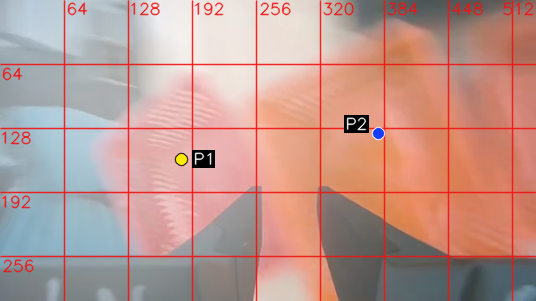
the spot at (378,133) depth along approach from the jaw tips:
100 millimetres
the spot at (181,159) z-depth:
267 millimetres
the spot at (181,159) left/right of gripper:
left
